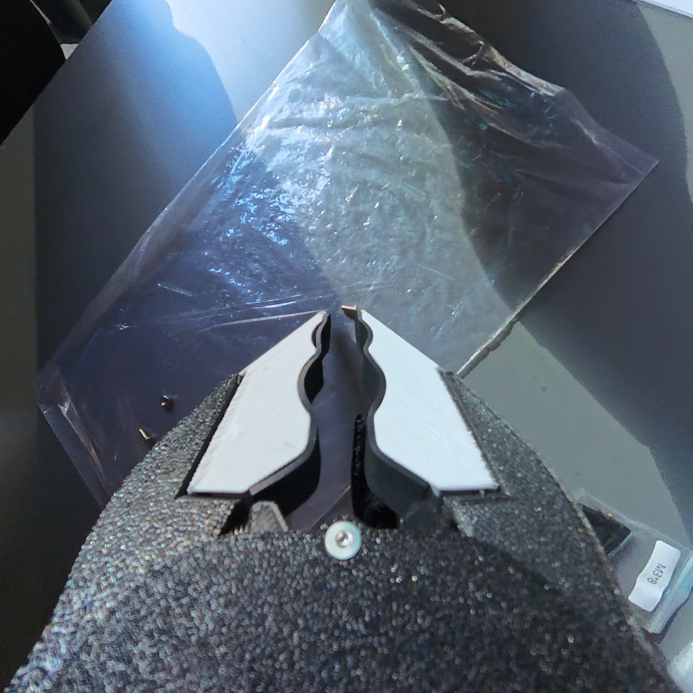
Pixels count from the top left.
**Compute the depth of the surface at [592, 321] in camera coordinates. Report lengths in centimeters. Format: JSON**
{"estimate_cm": 14.5}

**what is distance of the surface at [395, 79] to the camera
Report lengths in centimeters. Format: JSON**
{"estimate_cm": 15.8}

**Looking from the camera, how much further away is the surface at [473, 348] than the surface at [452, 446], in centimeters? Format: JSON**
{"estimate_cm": 8.0}

